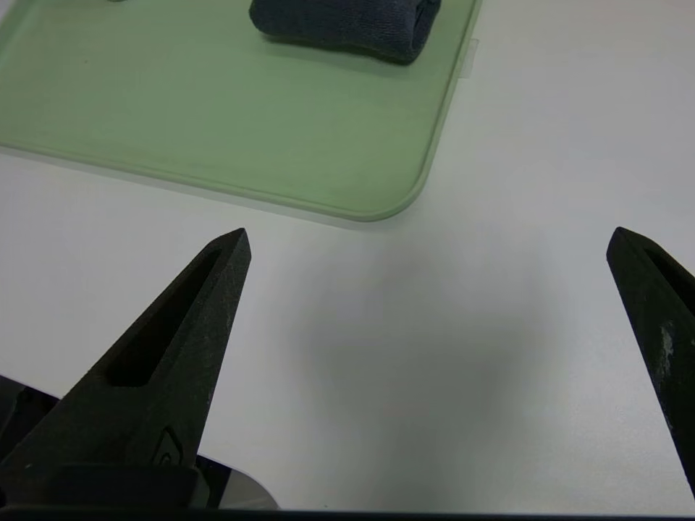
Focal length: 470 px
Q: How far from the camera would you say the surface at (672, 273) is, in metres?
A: 0.093 metres.
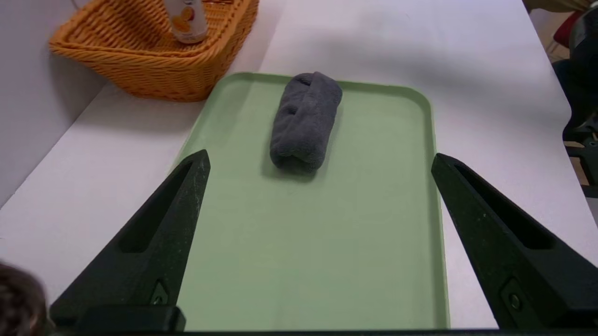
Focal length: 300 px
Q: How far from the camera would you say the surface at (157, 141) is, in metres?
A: 0.358 metres.
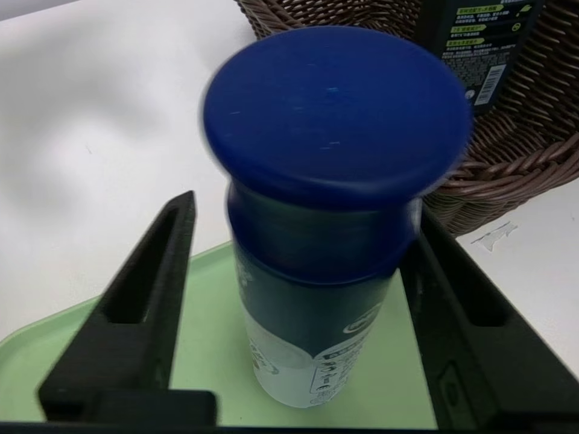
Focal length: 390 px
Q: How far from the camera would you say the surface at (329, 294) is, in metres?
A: 0.092 metres.
